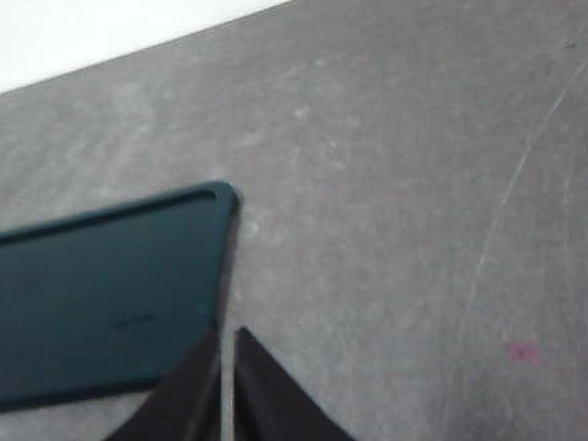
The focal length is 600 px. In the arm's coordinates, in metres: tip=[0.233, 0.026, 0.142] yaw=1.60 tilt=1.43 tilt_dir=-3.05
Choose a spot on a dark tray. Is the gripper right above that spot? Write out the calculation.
Dark tray: pixel (55, 308)
Spot straight below the gripper: below the picture
Error right in the picture ≈ -0.154 m
Error up in the picture ≈ 0.194 m
Picture right, in the arm's axes = (cos(yaw), sin(yaw)) = (cos(1.60), sin(1.60)) = (-0.029, 1.000)
Picture up, in the arm's axes = (-sin(yaw), cos(yaw)) = (-1.000, -0.029)
Move = error right × picture right + error up × picture up = -0.154 × (-0.029, 1.000) + 0.194 × (-1.000, -0.029) = (-0.190, -0.160) m
Goal = tip + move = (0.233, 0.026) + (-0.190, -0.160) = (0.043, -0.134) m
Distance to move = √((-0.190)² + (-0.160)²) = 0.248 m
Lined up (within 0.02 m)? 0.248 ≥ 0.02, so no
